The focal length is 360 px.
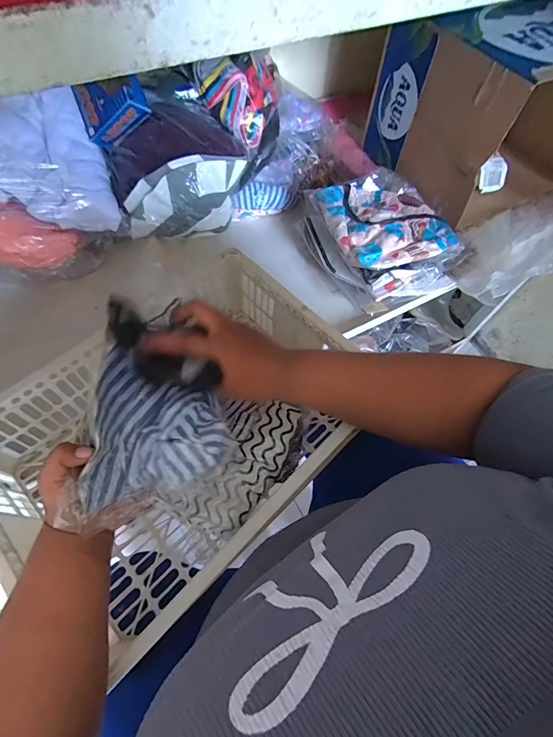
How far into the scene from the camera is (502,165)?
30.18 inches

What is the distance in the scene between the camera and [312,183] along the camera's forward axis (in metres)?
0.855

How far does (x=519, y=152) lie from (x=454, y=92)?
46.6cm

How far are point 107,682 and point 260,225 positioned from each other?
761 mm

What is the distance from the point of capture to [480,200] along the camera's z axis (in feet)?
2.562

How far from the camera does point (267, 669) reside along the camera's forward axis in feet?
0.595

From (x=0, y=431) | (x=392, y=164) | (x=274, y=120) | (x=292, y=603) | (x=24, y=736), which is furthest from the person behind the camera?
(x=392, y=164)

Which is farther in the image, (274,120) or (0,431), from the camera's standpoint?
(274,120)

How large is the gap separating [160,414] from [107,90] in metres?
0.557

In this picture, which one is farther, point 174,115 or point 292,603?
point 174,115

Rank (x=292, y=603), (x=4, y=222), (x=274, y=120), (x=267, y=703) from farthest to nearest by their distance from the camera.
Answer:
1. (x=274, y=120)
2. (x=4, y=222)
3. (x=292, y=603)
4. (x=267, y=703)

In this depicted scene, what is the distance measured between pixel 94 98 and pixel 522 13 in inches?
29.53

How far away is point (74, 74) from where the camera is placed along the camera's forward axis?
0.178 meters

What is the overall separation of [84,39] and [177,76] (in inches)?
22.92

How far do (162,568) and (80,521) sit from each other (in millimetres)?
199

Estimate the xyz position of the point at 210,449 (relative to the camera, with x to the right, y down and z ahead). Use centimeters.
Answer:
(-6.3, 7.7, 34.3)

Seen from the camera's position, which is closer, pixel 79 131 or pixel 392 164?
pixel 79 131

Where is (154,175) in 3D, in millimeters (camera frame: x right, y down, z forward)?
(-210, -334, 625)

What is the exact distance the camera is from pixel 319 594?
0.206 metres

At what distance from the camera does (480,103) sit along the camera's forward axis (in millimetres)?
590

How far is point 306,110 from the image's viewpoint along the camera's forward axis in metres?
0.784

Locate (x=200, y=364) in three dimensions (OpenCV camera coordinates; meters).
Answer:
(-0.074, -0.004, 0.351)

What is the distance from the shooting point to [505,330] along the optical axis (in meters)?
1.161
